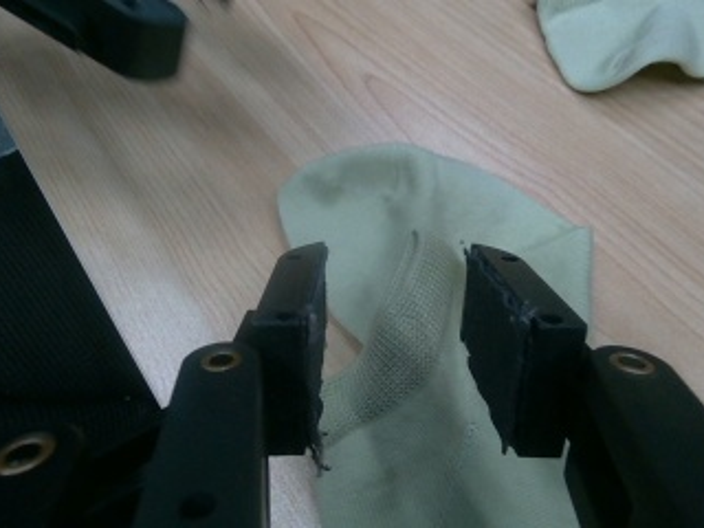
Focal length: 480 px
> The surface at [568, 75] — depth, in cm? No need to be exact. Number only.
18
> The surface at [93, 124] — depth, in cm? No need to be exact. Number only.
19
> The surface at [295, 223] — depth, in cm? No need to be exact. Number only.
16
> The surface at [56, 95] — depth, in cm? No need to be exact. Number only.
19
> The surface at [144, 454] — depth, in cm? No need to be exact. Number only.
6
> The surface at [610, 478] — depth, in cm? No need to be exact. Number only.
6
